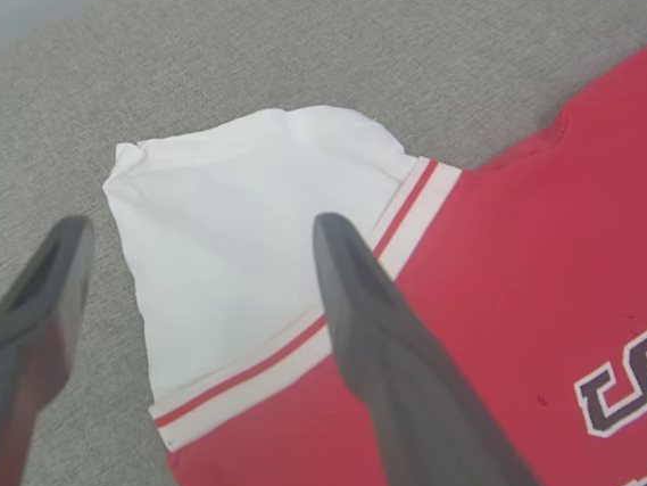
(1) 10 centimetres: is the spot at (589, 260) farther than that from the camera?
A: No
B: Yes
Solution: B
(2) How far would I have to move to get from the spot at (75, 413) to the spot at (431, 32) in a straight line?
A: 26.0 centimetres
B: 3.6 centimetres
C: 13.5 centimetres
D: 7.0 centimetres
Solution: A
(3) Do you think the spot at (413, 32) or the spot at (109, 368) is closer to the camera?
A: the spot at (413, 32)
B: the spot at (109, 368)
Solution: B
